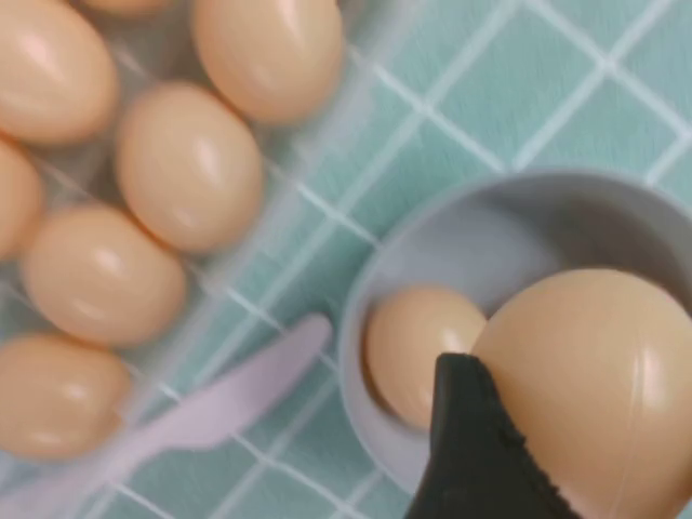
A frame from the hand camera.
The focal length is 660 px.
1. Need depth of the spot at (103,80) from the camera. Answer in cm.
About 19.9 centimeters.
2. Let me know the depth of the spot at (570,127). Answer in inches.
About 9.3 inches.
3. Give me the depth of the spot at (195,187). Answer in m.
About 0.197 meters.
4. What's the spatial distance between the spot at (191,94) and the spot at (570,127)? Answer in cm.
About 13.2 centimeters.
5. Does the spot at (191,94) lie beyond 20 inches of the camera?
No.
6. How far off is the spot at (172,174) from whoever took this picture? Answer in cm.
About 19.6 centimeters.
